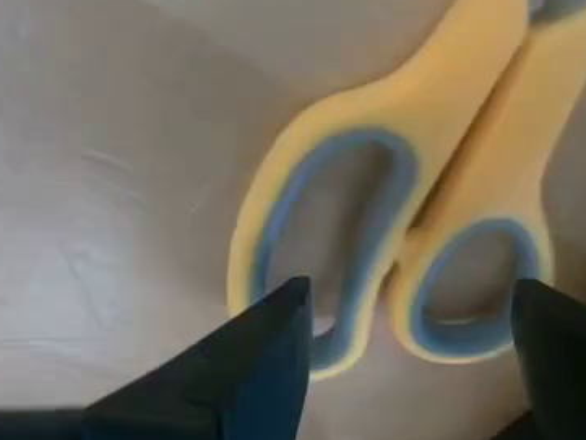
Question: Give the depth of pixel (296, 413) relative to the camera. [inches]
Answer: Somewhere near 3.2 inches.

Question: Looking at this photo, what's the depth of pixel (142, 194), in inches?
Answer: The camera is 3.9 inches from pixel (142, 194).

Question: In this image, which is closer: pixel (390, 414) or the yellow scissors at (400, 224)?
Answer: I'd say the yellow scissors at (400, 224).

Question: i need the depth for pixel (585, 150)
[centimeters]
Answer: It's 9.2 centimeters away.

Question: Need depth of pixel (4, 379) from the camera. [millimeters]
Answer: It's about 134 millimeters away.

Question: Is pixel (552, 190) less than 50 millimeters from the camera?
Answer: No.

